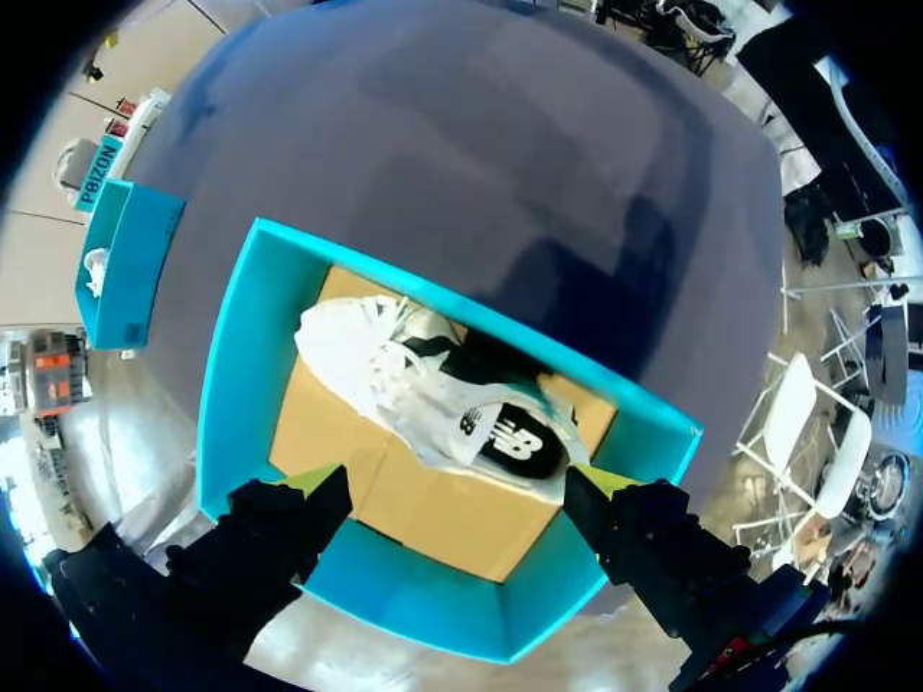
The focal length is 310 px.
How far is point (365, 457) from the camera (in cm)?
32.4
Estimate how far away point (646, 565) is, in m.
0.05
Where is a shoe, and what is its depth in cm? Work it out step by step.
Location: (385, 353)
Edge pixels: (407, 443), (468, 356)
Size in the image = √((468 - 407)² + (443 - 356)²) = 106 px
Real size ≈ 8.3 cm
Depth = focal length · real size / size in the image = 310 · 8.3 / 106 = 24.3 cm
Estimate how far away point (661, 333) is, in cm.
29.4
